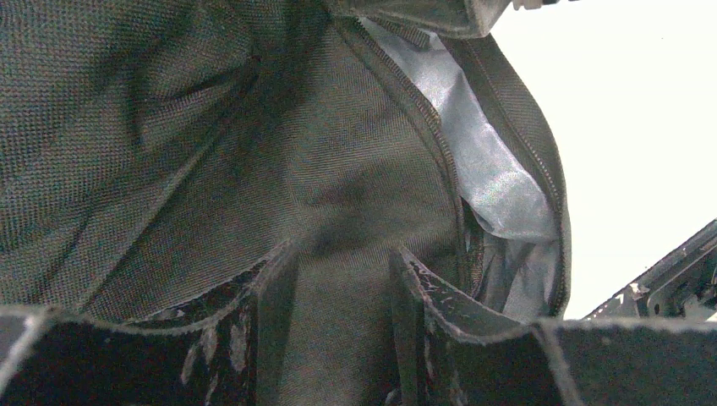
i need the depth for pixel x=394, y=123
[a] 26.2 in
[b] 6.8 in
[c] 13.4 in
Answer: [b] 6.8 in
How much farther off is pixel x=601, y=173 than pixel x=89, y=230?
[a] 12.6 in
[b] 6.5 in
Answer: [b] 6.5 in
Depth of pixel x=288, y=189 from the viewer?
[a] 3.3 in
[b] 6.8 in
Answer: [b] 6.8 in
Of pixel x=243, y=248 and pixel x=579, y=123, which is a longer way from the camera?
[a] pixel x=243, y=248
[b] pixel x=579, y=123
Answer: [b] pixel x=579, y=123
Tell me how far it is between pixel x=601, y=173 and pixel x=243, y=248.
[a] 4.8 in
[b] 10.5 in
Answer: [b] 10.5 in
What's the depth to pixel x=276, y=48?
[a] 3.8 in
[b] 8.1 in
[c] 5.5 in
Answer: [c] 5.5 in
